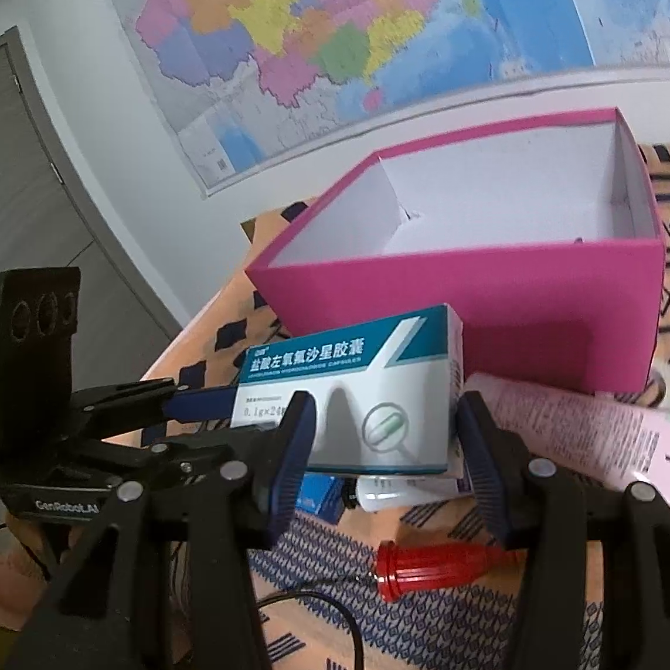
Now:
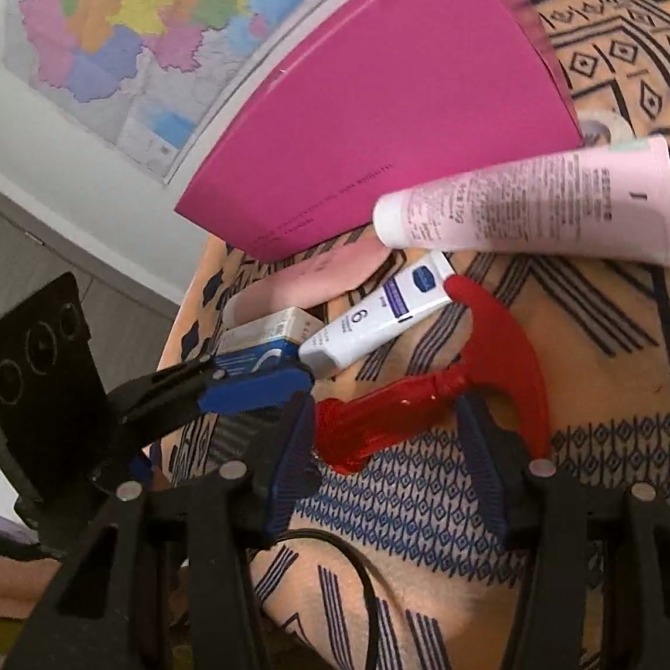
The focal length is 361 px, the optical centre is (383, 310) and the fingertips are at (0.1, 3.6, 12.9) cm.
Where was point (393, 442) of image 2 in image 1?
[432, 586]
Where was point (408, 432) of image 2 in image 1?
[446, 582]
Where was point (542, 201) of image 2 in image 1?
[607, 443]
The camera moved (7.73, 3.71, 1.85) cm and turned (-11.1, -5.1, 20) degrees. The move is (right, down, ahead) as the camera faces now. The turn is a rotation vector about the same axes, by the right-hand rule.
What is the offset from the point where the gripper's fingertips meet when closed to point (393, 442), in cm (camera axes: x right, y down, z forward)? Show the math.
Same point in image 1: (432, 586)
Lens distortion: too large to triangulate
Depth by eye ≈ 13.9 cm
Right of the camera ≈ 0.4 cm
Down from the camera ≈ 5.4 cm
Offset = (right, down, depth) - fingertips = (0.4, 5.4, 13.9) - (0.1, 3.6, 12.9) = (0.3, 1.8, 1.0) cm
Between the fingers? no
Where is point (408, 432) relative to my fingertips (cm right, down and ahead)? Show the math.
Same point in image 1: (446, 582)
Lens distortion: too large to triangulate
Depth by eye ≈ 13.6 cm
Right of the camera ≈ 1.0 cm
Down from the camera ≈ 4.8 cm
Offset = (right, down, depth) - fingertips = (1.0, 4.8, 13.6) - (0.1, 3.6, 12.9) = (0.9, 1.2, 0.7) cm
Between the fingers? maybe
